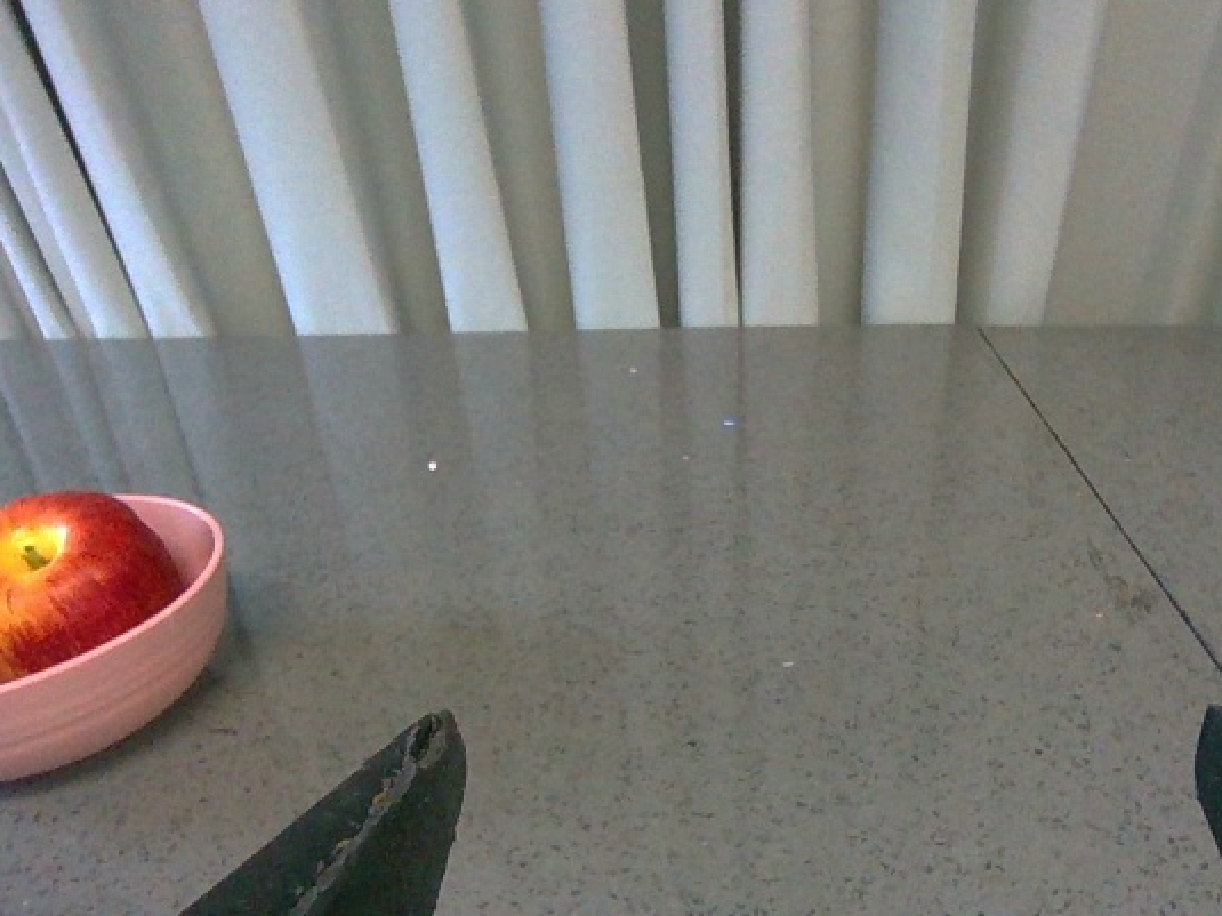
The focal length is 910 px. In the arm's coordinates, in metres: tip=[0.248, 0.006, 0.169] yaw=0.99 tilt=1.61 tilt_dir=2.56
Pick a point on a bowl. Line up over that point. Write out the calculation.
Bowl: pixel (113, 665)
Going straight down, the gripper lands: below the image
Gap right in the image: about -0.208 m
Gap up in the image: about 0.154 m
Image right, in the arm's axes = (cos(yaw), sin(yaw)) = (cos(0.99), sin(0.99)) = (0.549, 0.836)
Image up, in the arm's axes = (-sin(yaw), cos(yaw)) = (-0.836, 0.549)
Move = gap right * image right + gap up * image up = -0.208 * (0.549, 0.836) + 0.154 * (-0.836, 0.549) = (-0.243, -0.089) m
Target = tip + move = (0.248, 0.006) + (-0.243, -0.089) = (0.005, -0.083) m
Distance to move = sqrt((-0.243)^2 + (-0.089)^2) = 0.259 m
Lined up before the move (within 0.02 m)? 0.259 >= 0.02, so no
